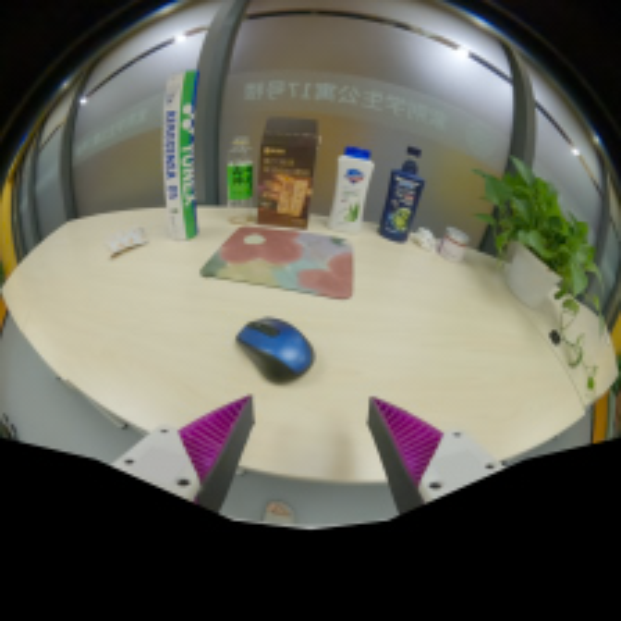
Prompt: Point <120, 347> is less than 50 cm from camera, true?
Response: yes

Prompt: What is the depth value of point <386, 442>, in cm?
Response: 10.6 cm, roughly.

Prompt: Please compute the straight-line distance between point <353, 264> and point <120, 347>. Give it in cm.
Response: My estimate is 40.5 cm.

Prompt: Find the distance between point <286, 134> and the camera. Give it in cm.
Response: It's 39.0 cm away.

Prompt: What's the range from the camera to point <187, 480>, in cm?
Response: The depth is 6.2 cm.

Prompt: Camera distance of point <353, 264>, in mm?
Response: Its depth is about 436 mm.

